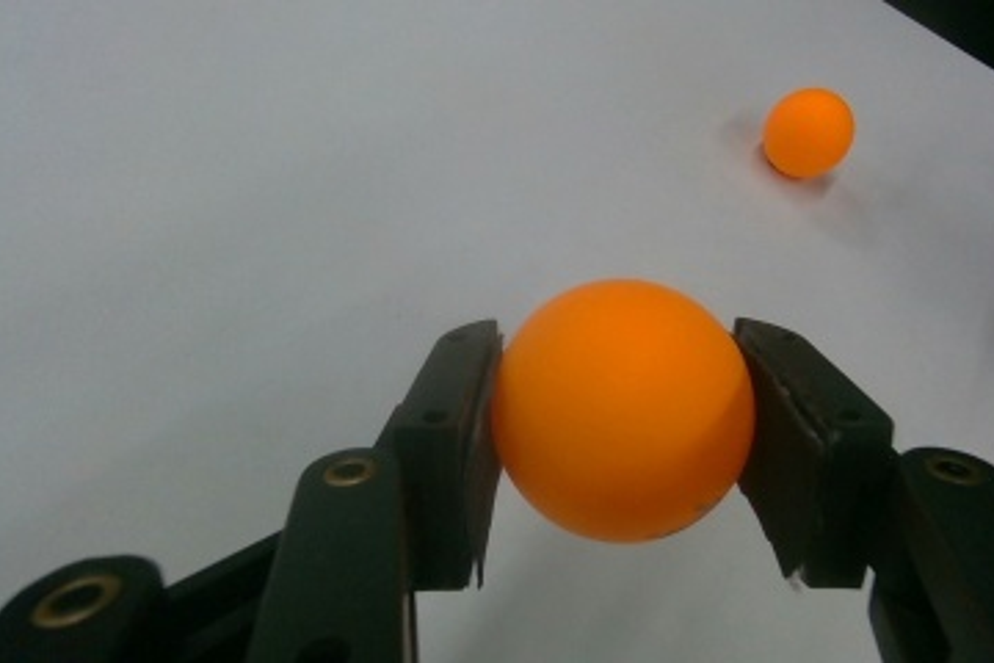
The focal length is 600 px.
(1) Determine whether the small ball is wider than 0.06 m. Return a boolean.
Solution: false
(2) What's the distance from my viewpoint to the small ball?
Solution: Roughly 0.264 m from the viewpoint.
